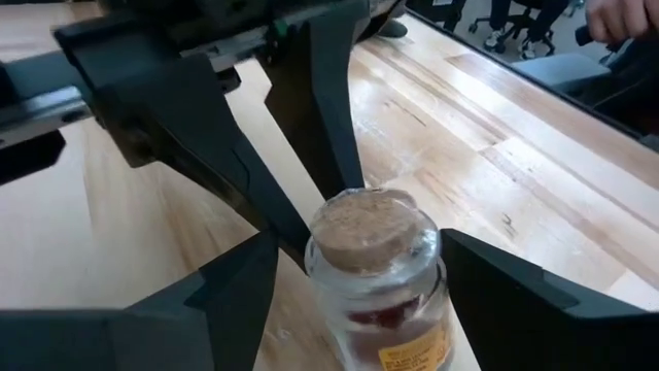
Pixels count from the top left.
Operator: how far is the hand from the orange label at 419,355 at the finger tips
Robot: Approximately 3.6 centimeters.
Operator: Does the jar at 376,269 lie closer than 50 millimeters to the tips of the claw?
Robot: Yes
